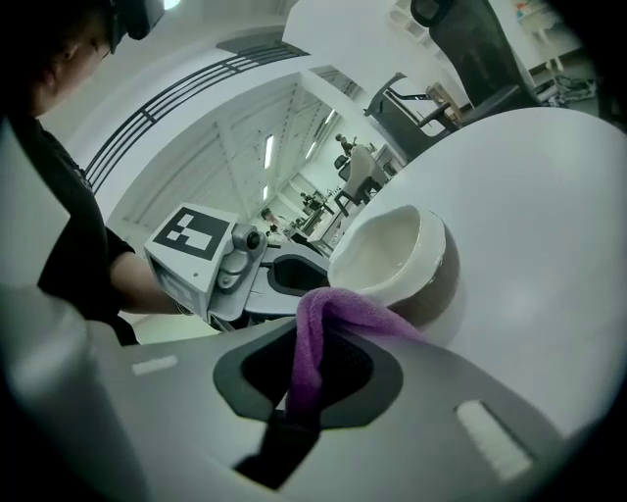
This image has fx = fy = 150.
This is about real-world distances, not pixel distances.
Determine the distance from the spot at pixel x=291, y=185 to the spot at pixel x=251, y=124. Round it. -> 2.4 metres.
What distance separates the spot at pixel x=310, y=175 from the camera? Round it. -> 4.8 metres.
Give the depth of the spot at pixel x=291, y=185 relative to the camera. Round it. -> 4.6 metres.
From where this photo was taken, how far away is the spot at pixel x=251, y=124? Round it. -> 2.2 metres.
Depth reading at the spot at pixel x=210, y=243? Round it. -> 0.1 metres.
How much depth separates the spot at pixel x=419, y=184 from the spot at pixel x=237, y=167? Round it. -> 2.7 metres.
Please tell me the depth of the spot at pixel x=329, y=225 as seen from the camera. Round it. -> 1.6 metres.
